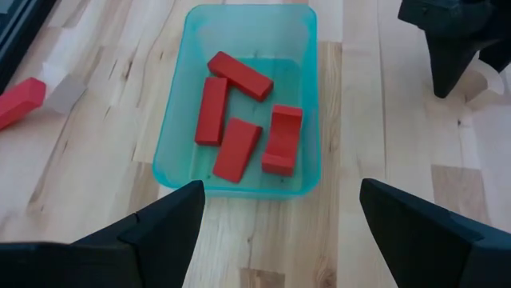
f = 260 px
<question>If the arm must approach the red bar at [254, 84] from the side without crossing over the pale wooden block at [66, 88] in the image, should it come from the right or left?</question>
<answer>right</answer>
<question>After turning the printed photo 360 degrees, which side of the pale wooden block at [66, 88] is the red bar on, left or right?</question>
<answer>right</answer>
